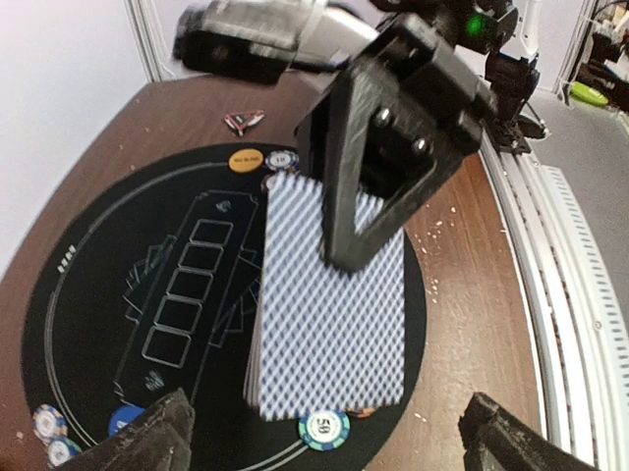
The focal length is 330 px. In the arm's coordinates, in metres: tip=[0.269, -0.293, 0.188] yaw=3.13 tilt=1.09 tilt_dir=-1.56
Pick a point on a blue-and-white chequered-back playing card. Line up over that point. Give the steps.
Blue-and-white chequered-back playing card: at (328, 343)
Going straight down, the gripper lands at: (333, 447)
Offset right in the image ~ 0.000 m
Offset up in the image ~ 0.028 m
Image right, in the arm's axes = (cos(yaw), sin(yaw)) = (cos(3.13), sin(3.13)) = (-1.000, 0.012)
Image up, in the arm's axes = (-sin(yaw), cos(yaw)) = (-0.012, -1.000)
Move = offset right * image right + offset up * image up = 0.000 * (-1.000, 0.012) + 0.028 * (-0.012, -1.000) = (0.000, -0.028) m
New position = tip + move = (0.269, -0.293) + (0.000, -0.028) = (0.269, -0.321) m
Length of the move = sqrt(0.000**2 + (-0.028)**2) = 0.028 m
Lined up already (within 0.02 m)? 0.028 >= 0.02, so no
